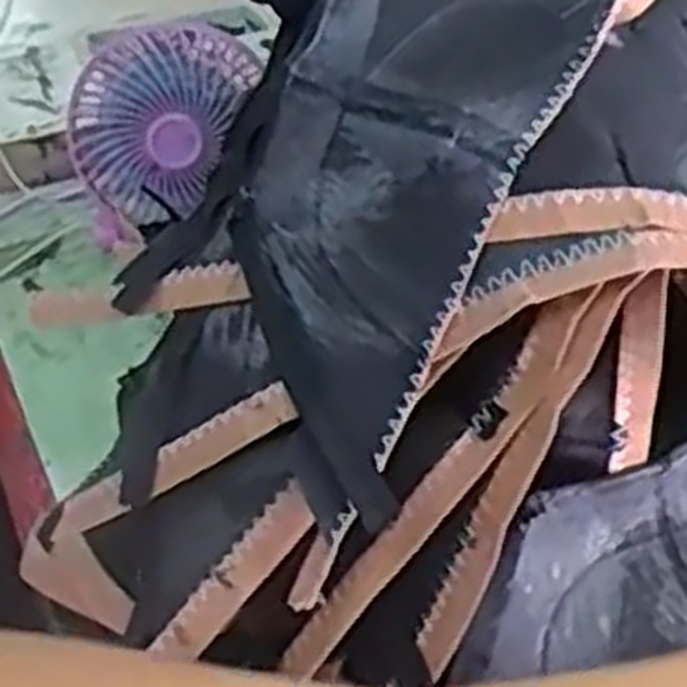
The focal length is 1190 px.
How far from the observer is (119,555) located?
18.72 inches

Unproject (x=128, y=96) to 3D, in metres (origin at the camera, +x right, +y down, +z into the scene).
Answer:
(-0.128, -0.147, 0.710)

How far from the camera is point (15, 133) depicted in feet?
2.543

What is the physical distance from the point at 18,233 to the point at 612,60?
42.2 centimetres

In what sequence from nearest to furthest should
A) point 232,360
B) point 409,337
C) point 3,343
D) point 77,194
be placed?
point 409,337, point 232,360, point 3,343, point 77,194

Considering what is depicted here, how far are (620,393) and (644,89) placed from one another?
116mm

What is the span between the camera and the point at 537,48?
0.445 m

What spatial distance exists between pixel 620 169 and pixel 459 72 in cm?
7.0

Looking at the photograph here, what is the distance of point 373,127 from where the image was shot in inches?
17.71

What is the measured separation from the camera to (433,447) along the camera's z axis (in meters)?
0.453

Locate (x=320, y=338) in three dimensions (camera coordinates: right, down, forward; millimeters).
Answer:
(-8, -2, 448)

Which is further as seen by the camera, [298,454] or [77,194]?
[77,194]

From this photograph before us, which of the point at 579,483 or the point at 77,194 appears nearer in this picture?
the point at 579,483

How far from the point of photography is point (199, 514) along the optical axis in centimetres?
46.1

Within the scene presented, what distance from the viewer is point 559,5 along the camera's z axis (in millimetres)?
452

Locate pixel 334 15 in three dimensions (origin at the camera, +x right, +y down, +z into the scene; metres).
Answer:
(-0.003, -0.129, 0.469)

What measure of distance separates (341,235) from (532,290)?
0.081m

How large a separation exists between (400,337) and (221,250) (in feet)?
0.324

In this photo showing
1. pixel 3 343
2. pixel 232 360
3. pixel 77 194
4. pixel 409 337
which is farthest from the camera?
pixel 77 194

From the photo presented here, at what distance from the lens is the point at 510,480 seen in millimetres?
449

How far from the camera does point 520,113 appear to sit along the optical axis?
1.420 feet

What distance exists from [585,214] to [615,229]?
12 millimetres

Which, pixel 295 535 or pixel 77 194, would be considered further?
pixel 77 194
